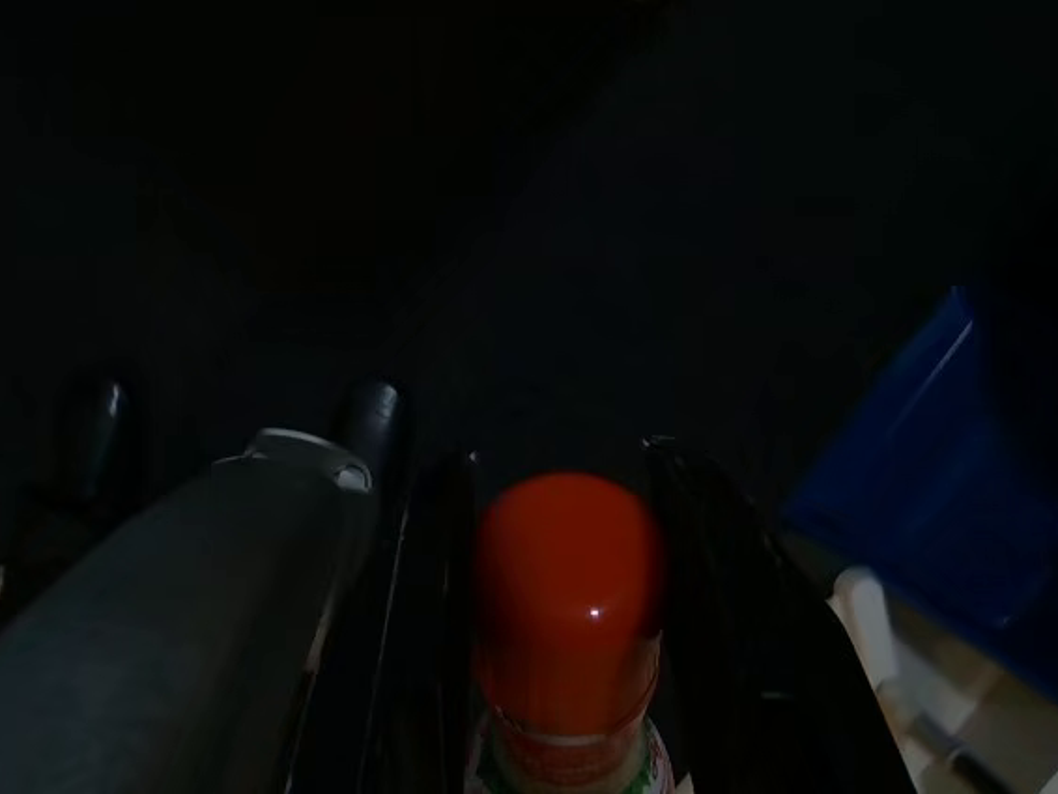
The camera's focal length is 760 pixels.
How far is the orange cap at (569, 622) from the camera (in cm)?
8.7
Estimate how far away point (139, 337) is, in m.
0.652
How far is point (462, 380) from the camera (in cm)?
65.1
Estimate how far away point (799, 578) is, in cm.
7.8
